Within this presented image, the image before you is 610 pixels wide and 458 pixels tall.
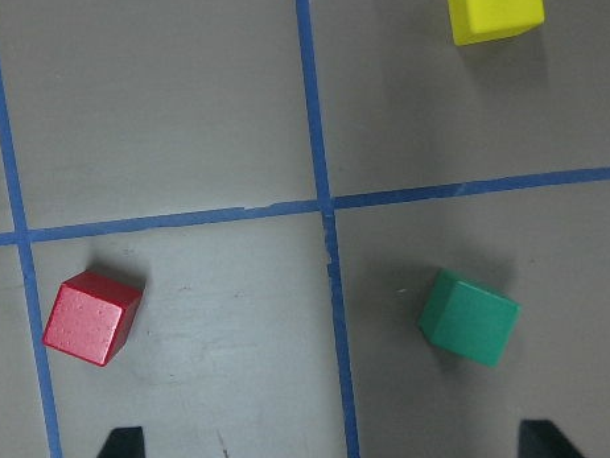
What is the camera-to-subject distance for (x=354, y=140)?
1.518ft

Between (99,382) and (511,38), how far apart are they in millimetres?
411

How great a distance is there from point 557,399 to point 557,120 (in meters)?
0.22

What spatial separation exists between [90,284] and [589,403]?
15.56 inches

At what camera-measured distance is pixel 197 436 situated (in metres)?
0.49

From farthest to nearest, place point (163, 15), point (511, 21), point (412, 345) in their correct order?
point (412, 345) > point (163, 15) > point (511, 21)

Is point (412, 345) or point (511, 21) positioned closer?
point (511, 21)

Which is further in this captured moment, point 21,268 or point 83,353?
point 21,268

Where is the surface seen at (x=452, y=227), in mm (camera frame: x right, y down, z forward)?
(112, -1, 472)

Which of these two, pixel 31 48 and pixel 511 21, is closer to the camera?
pixel 511 21

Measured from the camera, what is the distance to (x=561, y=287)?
1.575 ft

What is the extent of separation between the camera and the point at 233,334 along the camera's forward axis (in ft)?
1.57

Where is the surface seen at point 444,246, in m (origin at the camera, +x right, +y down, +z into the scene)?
(0.106, 0.013, 0.474)

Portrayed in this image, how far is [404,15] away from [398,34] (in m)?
0.01

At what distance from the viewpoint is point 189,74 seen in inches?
17.87

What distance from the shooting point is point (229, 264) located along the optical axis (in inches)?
18.61

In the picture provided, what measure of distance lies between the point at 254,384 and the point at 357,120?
0.22 metres

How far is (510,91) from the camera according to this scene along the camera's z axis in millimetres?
461

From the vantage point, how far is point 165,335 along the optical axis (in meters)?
0.48

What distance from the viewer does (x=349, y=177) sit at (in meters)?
0.47

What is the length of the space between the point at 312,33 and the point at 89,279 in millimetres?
248

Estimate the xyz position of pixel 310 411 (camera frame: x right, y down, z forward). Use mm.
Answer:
(5, 144, 489)

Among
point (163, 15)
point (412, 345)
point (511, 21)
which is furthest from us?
point (412, 345)
